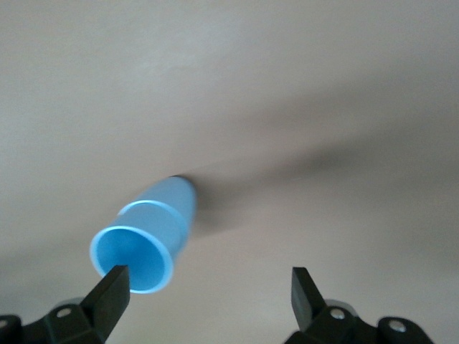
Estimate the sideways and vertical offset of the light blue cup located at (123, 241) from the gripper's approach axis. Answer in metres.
left by 0.099 m; down by 0.025 m
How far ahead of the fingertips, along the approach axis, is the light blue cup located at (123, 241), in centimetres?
12.1 cm
